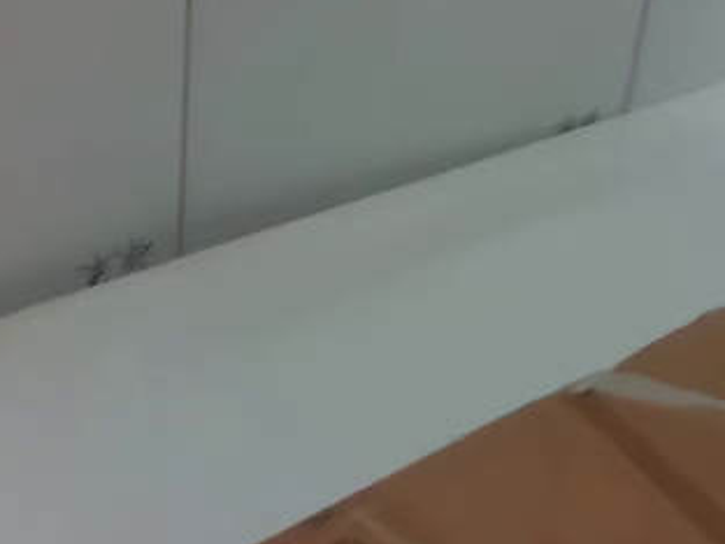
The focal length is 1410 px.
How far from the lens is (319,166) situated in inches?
34.27

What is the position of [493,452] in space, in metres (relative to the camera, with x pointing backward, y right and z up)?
(-0.614, 0.057, -0.078)

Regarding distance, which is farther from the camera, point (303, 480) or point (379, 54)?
point (379, 54)

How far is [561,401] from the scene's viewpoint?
0.654 metres

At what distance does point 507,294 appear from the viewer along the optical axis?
0.773 m

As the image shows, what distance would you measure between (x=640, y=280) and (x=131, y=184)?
28.6 centimetres

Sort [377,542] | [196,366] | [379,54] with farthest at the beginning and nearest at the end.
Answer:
[379,54]
[196,366]
[377,542]

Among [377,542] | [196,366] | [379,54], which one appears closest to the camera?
[377,542]

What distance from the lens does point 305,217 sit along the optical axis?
34.52 inches

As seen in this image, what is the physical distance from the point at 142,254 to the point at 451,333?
19.0 cm

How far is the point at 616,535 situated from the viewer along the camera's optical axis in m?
0.560

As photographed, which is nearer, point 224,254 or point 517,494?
point 517,494

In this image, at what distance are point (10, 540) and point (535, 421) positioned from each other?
0.775ft

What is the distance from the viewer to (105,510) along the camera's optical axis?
22.72 inches

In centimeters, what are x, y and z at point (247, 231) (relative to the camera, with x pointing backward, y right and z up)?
(-85.1, -6.9, 2.5)

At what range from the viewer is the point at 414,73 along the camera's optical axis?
89.6cm

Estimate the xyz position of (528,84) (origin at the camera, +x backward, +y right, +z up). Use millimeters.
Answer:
(-978, 113, 127)

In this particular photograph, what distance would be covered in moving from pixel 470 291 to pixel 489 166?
199mm

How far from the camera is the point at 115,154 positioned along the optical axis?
76.0 cm

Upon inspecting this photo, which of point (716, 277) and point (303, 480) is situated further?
point (716, 277)

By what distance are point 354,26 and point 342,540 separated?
386 mm

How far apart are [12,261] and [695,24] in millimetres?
580

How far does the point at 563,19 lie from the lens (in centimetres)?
97.5
